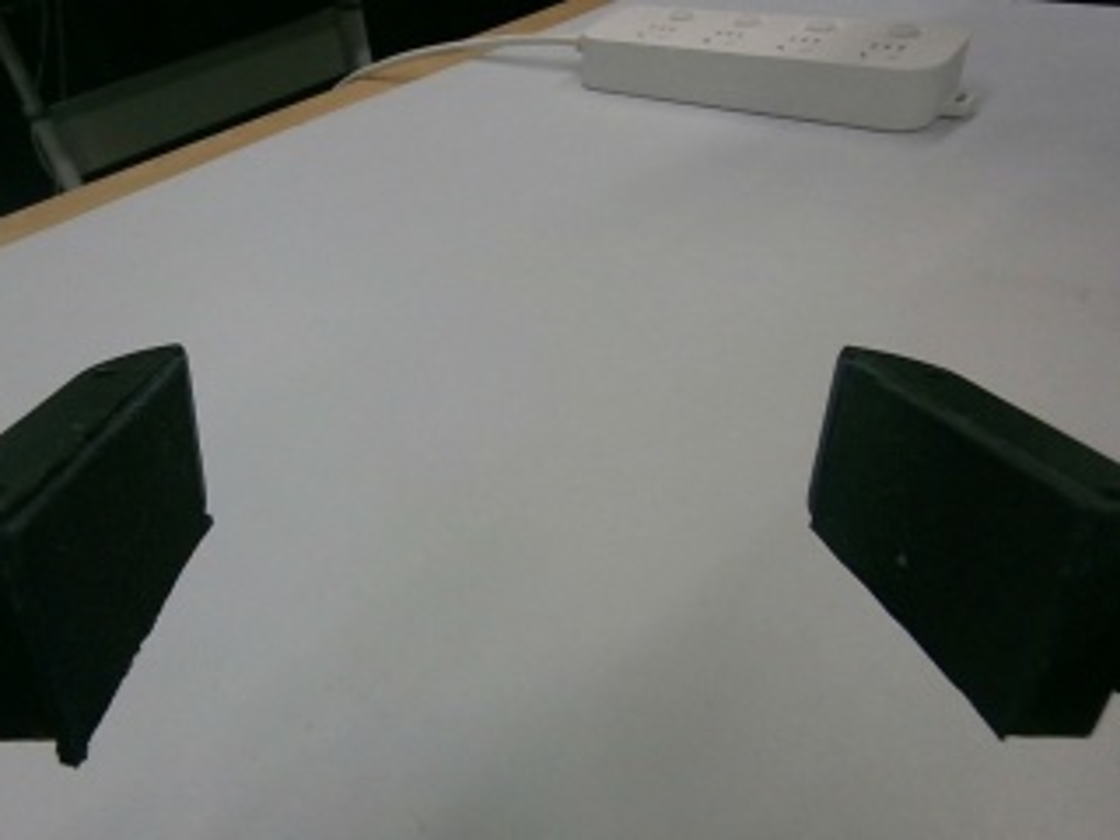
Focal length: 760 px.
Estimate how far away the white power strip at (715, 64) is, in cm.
41.1
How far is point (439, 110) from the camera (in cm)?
49.4
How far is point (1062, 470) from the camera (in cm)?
7.0
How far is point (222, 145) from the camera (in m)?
0.522
